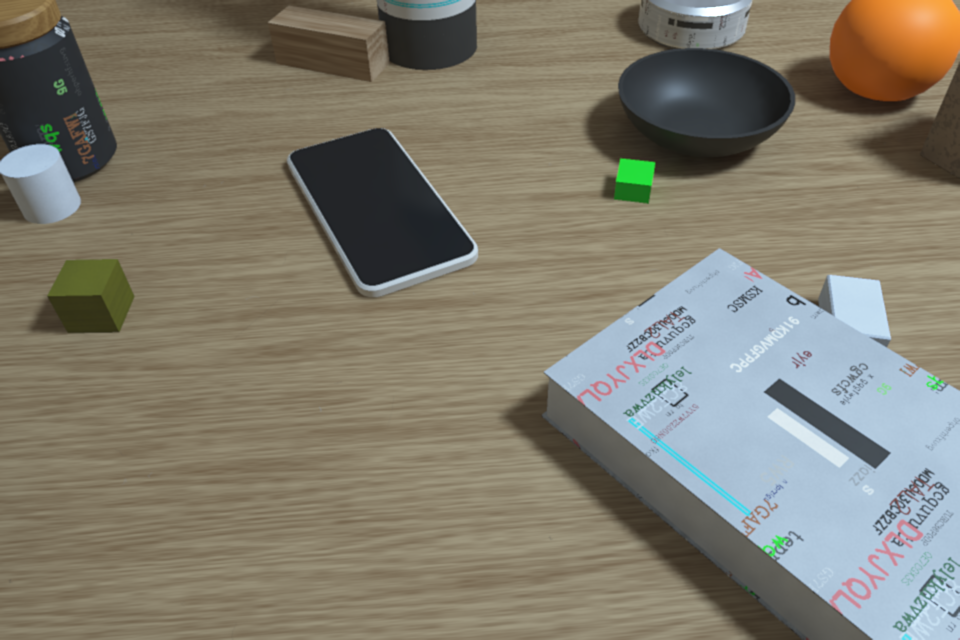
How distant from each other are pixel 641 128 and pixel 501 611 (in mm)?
323

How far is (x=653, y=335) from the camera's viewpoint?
1.247 feet

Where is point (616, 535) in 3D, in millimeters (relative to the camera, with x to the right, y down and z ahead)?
(58, 91, 344)

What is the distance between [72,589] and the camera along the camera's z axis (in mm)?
332

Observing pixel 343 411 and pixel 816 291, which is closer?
pixel 343 411

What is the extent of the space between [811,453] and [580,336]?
13.3 centimetres

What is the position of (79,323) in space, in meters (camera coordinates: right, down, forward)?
(-0.211, 0.002, 0.429)

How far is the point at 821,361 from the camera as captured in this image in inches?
14.43

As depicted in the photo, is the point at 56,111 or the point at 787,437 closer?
the point at 787,437

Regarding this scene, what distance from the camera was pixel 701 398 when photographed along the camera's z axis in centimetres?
35.3

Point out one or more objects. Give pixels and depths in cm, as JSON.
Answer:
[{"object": "cylinder", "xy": [40, 183], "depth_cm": 48.3}, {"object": "bowl", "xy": [705, 100], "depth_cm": 57.3}]

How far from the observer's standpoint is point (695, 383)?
0.36 m

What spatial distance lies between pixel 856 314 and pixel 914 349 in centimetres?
3.9

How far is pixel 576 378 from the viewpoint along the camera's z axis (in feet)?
1.19

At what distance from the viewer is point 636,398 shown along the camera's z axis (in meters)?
0.35

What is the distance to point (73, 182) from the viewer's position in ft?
1.74

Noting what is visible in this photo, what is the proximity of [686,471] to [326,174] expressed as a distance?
0.996 ft

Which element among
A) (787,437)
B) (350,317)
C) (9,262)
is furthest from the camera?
(9,262)
